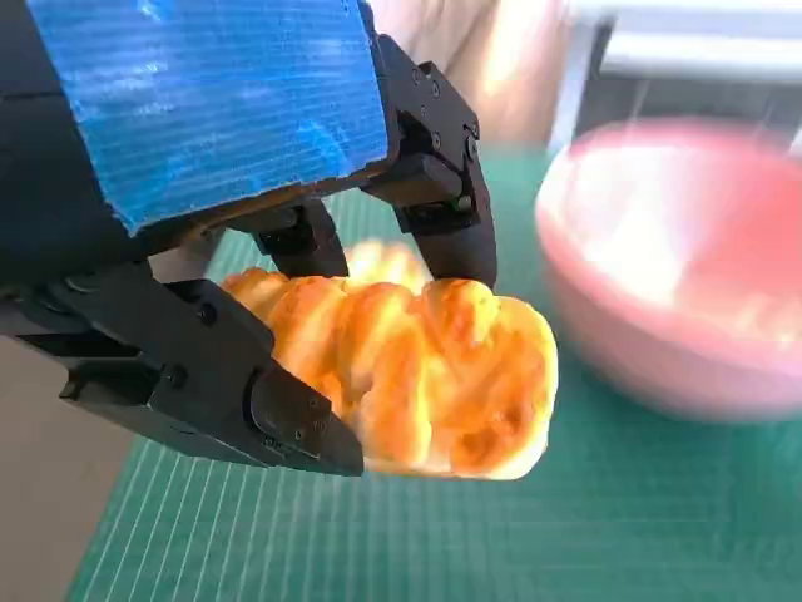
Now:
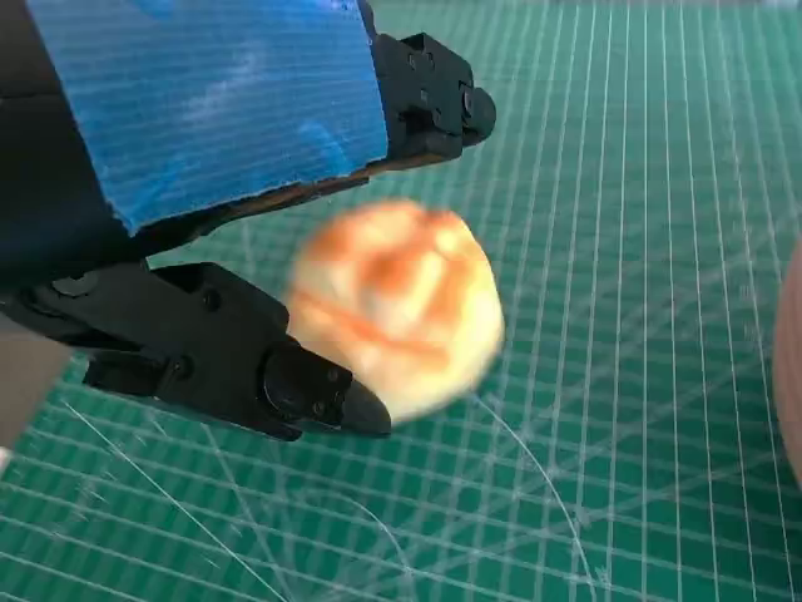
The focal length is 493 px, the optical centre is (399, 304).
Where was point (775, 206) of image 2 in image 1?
[530, 268]
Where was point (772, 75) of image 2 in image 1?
[517, 210]
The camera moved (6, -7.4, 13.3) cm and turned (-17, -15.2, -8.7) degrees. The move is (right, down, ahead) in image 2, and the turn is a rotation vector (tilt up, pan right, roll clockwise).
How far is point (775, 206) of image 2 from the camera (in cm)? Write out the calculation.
In image 1: (530, 268)
Lens distortion: small
With the camera's turn undone = (530, 268) rotated by (17, 15.2, 8.7) degrees = (718, 135)
Shift in y = 135 − 206 = -71 px
Pixels from centre = 135 − 304 = -169 px
Depth = (focal length × move down − pixels from centre × move ahead) / shift = (493 × (-7.4) − (-169) × 13.3) / (-71) = (-3648.2 − (-2247.7)) / (-71) = -1400.5 / (-71) = 19.7 cm
